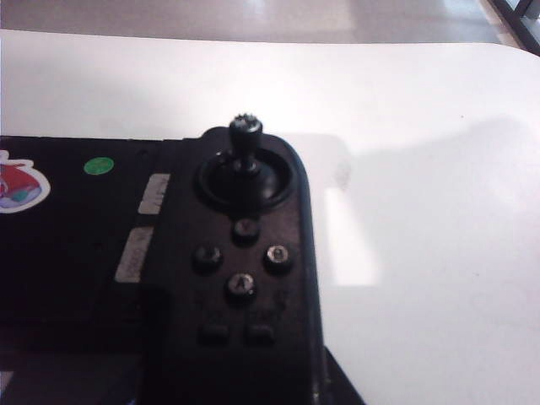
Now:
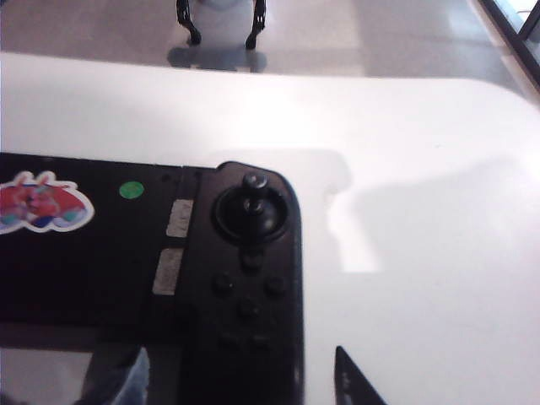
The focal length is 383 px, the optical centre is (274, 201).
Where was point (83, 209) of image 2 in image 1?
[37, 188]
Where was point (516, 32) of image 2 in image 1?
[513, 9]
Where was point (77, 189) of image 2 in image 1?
[32, 167]
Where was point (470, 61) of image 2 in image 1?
[466, 39]
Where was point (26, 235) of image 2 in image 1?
out of view
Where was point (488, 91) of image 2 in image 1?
[504, 50]
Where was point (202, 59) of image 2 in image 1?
hidden
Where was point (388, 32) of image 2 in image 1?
[382, 12]
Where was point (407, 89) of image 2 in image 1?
[415, 49]
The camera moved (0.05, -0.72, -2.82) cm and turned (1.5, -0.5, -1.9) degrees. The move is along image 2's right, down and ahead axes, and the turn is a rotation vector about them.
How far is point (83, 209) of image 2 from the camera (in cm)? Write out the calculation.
Match in image 1: (37, 188)
Lens distortion: small
Corrected for the turn = (37, 188) rotated by (-1.5, 0.5, 1.9) degrees = (42, 190)
Parallax in x = 42 - 83 = -41 px
Pixels from centre = 42 - 274 = -232 px
Depth = (focal length * move right - pixels from centre * move ahead) / parallax = (383 * 0.05 - (-232) * (-2.82)) / (-41) = (19.15 - 654.24) / (-41) = -635.09 / (-41) = 15.5 cm
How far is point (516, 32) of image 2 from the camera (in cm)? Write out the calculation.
Match in image 1: (513, 9)
Lens distortion: small
Corrected for the turn = (513, 9) rotated by (-1.5, 0.5, 1.9) degrees = (521, 28)
Parallax in x = 521 - 516 = 5 px, too small to triangulate
Estimated depth ~ 169.0 cm
